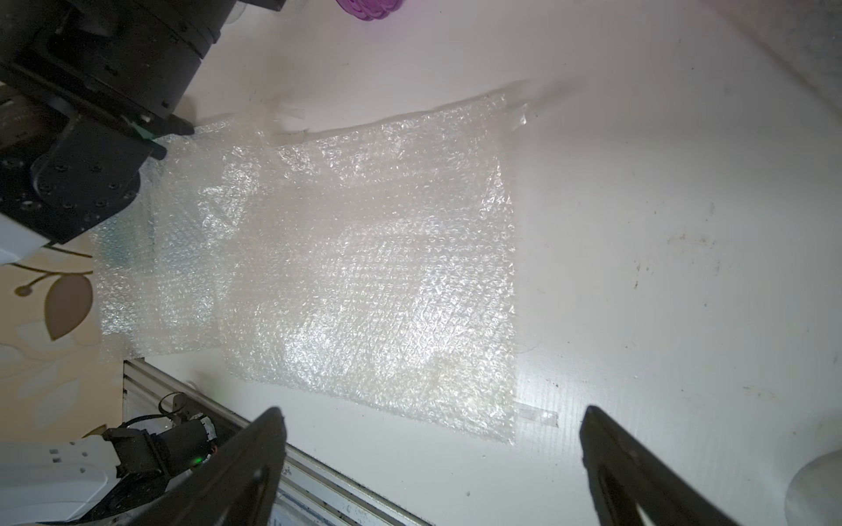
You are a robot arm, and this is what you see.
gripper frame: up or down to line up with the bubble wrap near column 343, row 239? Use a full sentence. To aim directly at the bubble wrap near column 343, row 239, the end effector must shift, in its own frame, down.
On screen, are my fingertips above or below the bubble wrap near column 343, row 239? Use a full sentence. In the 2D image, the fingertips are below the bubble wrap near column 343, row 239.
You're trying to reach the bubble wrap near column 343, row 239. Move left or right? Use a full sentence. Relative to the gripper, the bubble wrap near column 343, row 239 is on the left.
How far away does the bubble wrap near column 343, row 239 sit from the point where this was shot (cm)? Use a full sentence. The bubble wrap near column 343, row 239 is at a depth of 34.3 centimetres.
